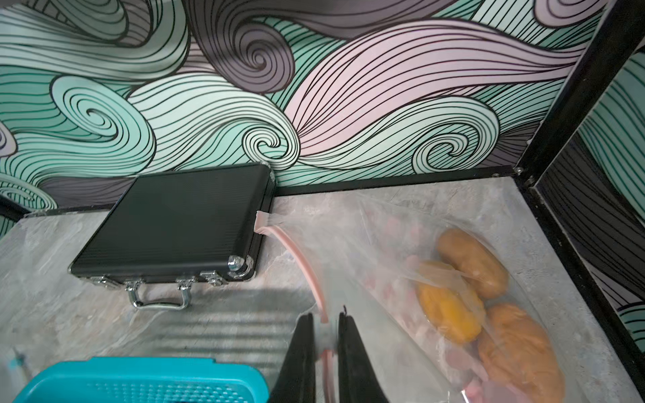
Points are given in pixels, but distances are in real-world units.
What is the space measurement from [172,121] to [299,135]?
231 millimetres

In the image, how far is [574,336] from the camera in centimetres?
27.4

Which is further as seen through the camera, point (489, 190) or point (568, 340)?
point (489, 190)

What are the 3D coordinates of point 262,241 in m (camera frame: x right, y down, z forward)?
(-0.121, 0.071, 0.412)

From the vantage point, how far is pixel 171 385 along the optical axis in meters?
0.214

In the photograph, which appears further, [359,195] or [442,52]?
[359,195]

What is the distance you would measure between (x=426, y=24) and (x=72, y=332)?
0.676 metres

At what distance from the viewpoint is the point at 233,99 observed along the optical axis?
37.5cm

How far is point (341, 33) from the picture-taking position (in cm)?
30.2

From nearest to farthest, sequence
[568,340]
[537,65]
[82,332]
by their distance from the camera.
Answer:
1. [568,340]
2. [537,65]
3. [82,332]

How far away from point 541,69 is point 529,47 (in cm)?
3.9

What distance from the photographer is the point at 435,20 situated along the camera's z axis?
11.26 inches

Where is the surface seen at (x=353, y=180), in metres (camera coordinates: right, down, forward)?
(0.053, -0.037, 0.481)

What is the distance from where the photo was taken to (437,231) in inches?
14.98

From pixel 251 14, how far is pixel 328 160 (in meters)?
0.241

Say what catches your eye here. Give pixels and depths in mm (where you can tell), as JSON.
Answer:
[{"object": "zipper bag", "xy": [383, 236]}, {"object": "black case", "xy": [174, 223], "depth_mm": 382}]

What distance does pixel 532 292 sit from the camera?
30.8cm

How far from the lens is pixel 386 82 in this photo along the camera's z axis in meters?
0.342
